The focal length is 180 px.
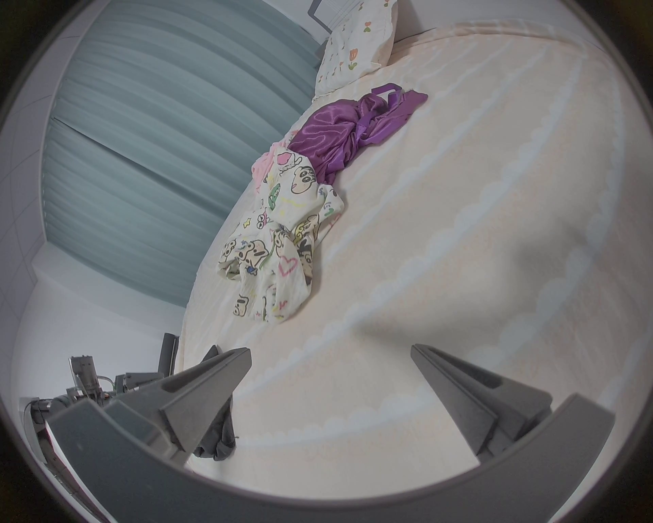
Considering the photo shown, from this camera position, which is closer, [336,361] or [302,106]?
[336,361]

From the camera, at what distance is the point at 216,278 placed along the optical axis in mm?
609

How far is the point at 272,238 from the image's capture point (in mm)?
227

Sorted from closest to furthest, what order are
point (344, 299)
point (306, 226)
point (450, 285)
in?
point (450, 285) → point (344, 299) → point (306, 226)

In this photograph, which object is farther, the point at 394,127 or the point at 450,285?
the point at 394,127

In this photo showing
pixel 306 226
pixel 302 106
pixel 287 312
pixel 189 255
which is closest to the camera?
pixel 287 312

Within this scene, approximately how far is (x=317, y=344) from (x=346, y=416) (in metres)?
0.069

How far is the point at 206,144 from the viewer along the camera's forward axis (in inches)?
40.73

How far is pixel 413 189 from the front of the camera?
0.148 m

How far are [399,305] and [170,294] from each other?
2.871 metres

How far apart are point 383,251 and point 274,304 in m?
0.123

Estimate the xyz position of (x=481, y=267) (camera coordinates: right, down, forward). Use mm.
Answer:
(98, 3, 89)

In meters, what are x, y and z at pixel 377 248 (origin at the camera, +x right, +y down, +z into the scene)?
(0.046, -0.012, 0.155)

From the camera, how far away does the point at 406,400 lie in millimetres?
89

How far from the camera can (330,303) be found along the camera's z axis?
6.66 inches

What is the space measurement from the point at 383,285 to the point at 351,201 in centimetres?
11.7

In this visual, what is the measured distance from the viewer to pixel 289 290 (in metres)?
0.176

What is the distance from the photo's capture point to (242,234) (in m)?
0.291

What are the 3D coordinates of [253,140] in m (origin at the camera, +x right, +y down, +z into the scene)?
(-0.559, -0.937, 1.136)

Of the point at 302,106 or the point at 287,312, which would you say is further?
the point at 302,106

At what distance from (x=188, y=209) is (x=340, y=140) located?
1.718m

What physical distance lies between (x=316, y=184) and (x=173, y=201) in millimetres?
1757

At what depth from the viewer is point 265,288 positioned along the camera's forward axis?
0.237 metres
